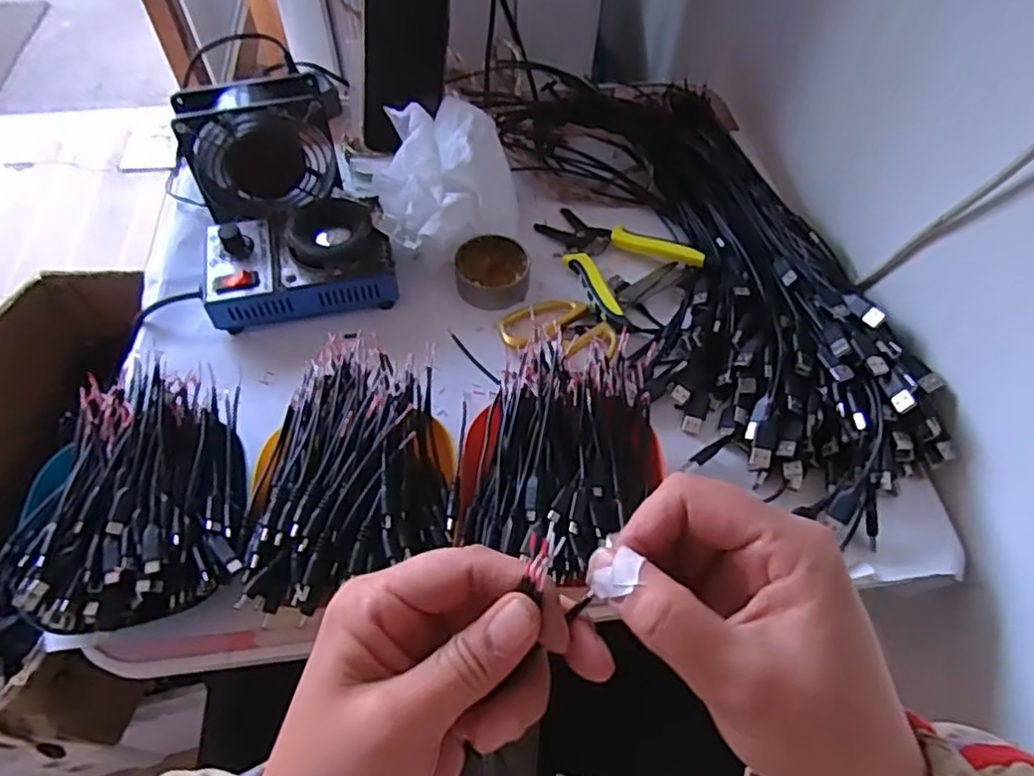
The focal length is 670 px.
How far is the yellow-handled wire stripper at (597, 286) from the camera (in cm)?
59.0
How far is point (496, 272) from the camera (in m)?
0.569
